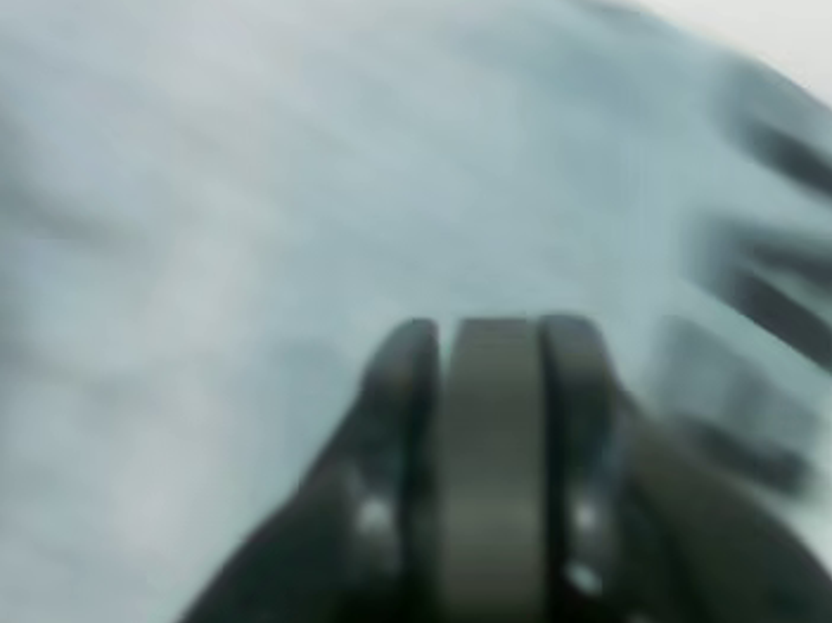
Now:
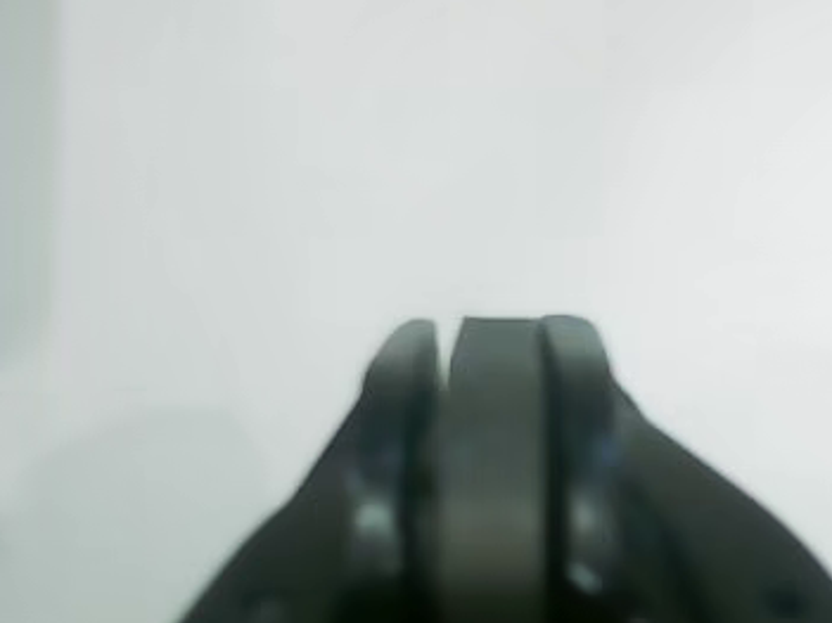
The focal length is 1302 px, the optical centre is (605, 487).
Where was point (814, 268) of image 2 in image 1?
out of view
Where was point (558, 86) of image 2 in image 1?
out of view
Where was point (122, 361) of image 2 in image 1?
out of view
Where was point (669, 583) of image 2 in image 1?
on the gripper
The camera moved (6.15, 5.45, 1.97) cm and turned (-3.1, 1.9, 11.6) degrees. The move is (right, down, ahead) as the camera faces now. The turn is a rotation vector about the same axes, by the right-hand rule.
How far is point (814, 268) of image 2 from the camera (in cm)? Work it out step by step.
In image 1: out of view, so can't triangulate
Depth ≈ 18.3 cm
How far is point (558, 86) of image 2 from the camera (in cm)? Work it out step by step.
In image 1: out of view, so can't triangulate
Depth ≈ 18.7 cm
